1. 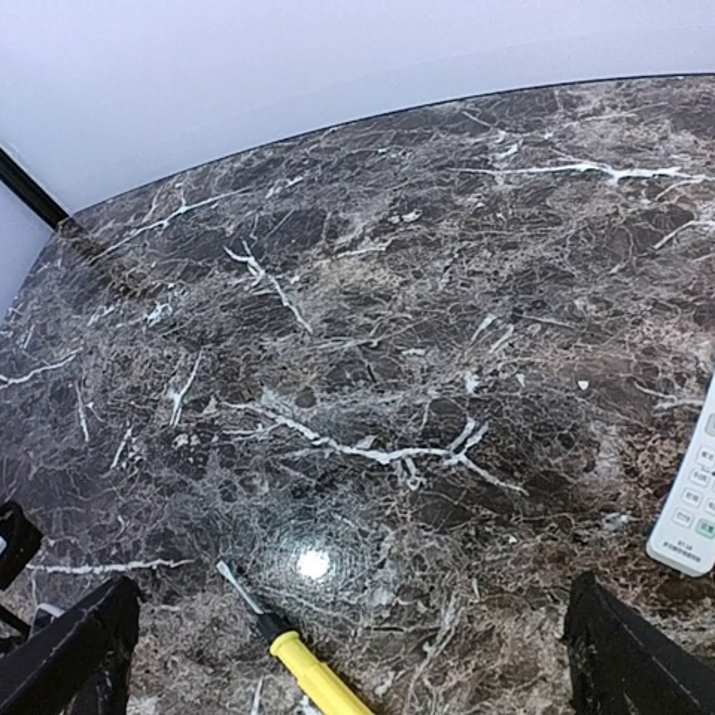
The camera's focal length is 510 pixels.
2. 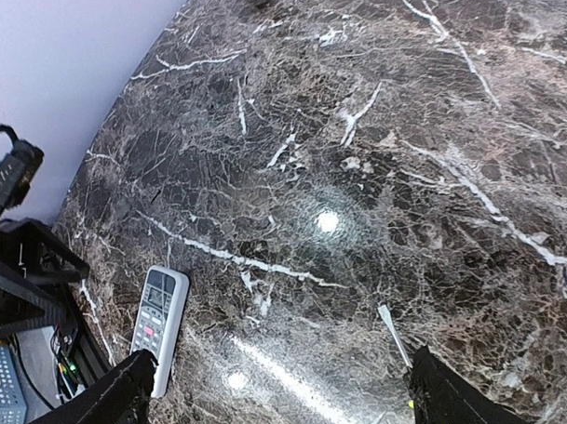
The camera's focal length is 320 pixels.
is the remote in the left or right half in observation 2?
Left
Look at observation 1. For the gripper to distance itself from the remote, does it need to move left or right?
Left
